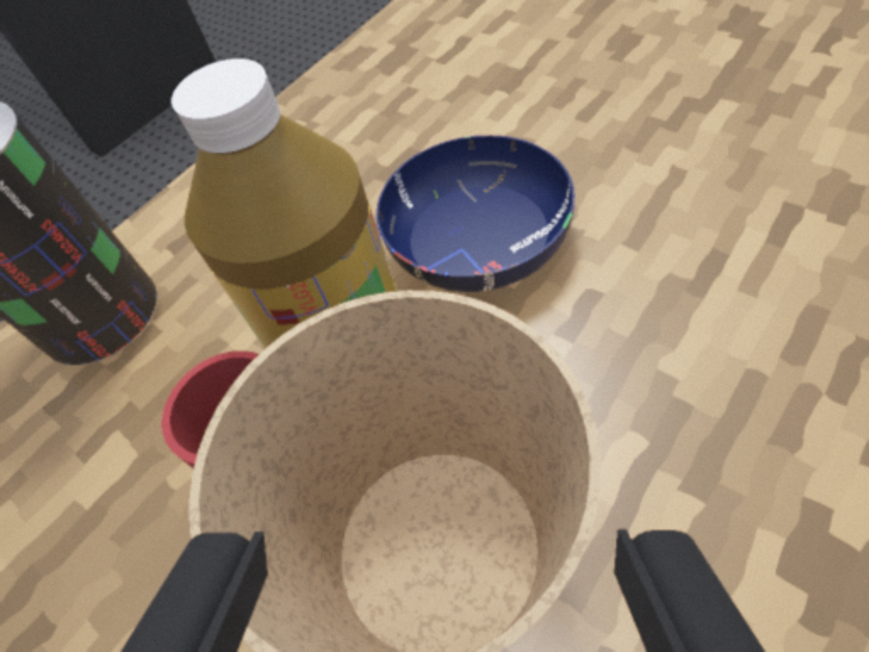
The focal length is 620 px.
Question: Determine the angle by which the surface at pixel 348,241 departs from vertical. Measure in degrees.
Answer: 0

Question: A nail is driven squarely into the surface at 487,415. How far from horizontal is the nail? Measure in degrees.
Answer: 10

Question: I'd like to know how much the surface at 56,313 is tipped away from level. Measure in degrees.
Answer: 90

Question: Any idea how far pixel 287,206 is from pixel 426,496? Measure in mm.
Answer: 127

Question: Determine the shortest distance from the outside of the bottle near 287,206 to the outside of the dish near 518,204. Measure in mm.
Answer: 10

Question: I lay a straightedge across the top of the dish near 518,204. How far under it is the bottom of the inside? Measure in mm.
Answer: 25

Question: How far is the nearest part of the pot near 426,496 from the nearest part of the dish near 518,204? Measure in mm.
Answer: 72

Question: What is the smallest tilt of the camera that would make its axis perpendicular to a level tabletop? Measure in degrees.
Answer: 36

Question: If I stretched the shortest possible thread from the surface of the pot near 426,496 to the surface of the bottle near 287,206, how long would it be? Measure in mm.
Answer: 25

